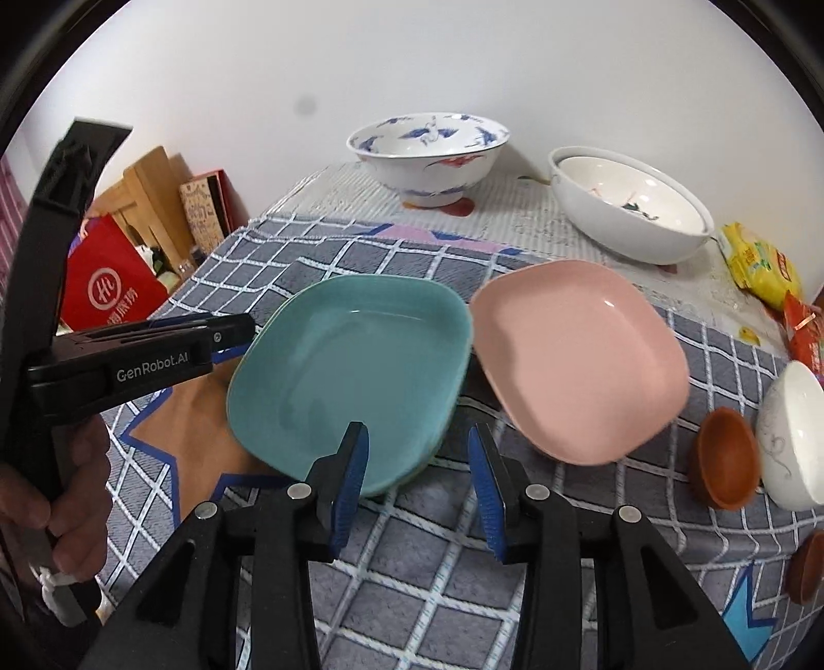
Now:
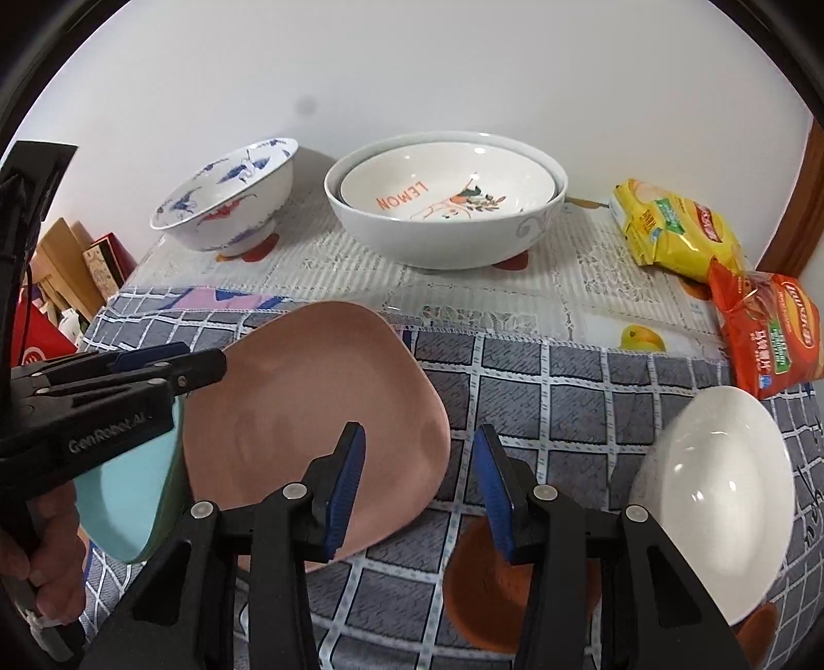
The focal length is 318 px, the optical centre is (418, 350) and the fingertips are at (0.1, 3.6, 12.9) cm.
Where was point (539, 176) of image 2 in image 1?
[691, 210]
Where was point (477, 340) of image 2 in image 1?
[668, 313]
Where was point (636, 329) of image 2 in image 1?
[745, 329]
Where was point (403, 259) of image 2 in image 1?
[606, 243]
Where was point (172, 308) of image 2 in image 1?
[376, 235]
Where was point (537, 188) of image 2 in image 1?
[690, 221]
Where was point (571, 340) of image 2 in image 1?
[715, 326]
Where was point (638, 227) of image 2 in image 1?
[742, 259]
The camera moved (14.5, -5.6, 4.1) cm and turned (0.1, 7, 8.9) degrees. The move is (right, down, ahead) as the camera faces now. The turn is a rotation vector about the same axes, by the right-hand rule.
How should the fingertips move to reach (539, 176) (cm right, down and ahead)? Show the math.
In image 1: (691, 210)
Lens distortion: too large to triangulate
Depth ~ 23.0 cm
Right of the camera ~ 10.5 cm
Down from the camera ~ -15.1 cm
From the fingertips = (right, down, depth) - fingertips = (10.5, -15.1, 23.0) - (0.1, 3.6, 12.9) = (10.4, -18.7, 10.1) cm
Would the fingertips close on that exact spot? no
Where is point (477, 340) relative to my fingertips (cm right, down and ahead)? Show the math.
In image 1: (668, 313)
Lens distortion: too large to triangulate
Depth ~ 19.3 cm
Right of the camera = (x - centre x) * depth / focal length = (477 - 418) * 19.3 / 318 = 3.6 cm
Down from the camera = (y - centre y) * depth / focal length = (340 - 350) * 19.3 / 318 = -0.6 cm
From the fingertips = (right, down, depth) - fingertips = (3.6, -0.6, 19.3) - (0.1, 3.6, 12.9) = (3.5, -4.2, 6.4) cm
Would the fingertips close on that exact spot? no
